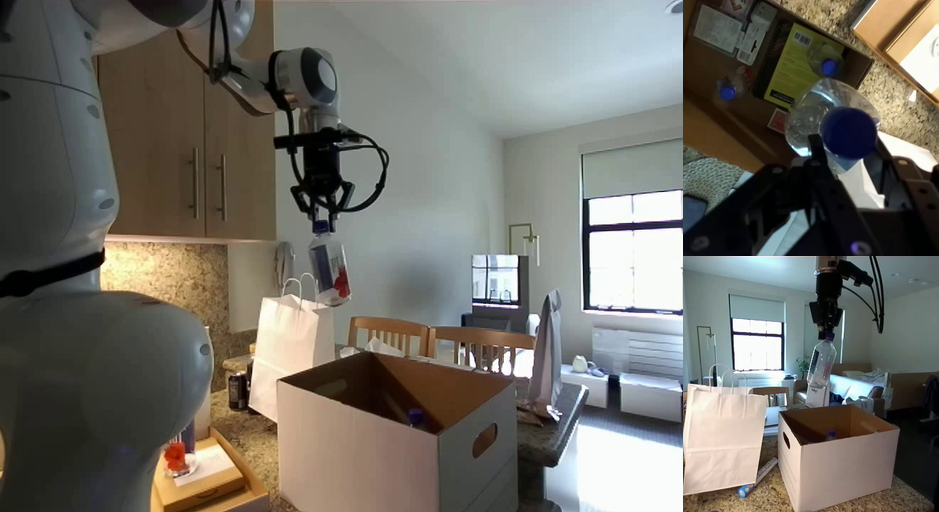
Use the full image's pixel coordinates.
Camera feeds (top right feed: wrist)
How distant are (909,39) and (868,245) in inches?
27.16

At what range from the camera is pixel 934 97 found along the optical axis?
737mm

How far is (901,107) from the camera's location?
2.536ft

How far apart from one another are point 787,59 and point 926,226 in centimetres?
62.2

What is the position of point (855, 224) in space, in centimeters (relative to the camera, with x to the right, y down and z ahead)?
(1.3, 2.9, 8.0)

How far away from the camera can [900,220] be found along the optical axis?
95 millimetres

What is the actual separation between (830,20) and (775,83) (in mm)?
214

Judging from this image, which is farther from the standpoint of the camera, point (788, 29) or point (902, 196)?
point (788, 29)

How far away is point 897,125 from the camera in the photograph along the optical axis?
79.4 centimetres

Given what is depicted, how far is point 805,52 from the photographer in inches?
25.86

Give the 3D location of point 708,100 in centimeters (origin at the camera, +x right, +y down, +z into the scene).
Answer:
(-29.1, -7.8, 72.6)

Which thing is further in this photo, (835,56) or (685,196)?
(685,196)

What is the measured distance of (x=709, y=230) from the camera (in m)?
0.083

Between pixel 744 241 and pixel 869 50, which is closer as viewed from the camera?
pixel 744 241

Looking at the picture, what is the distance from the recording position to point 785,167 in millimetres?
123

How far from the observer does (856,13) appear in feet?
2.185

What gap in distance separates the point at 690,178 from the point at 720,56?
13.38 inches
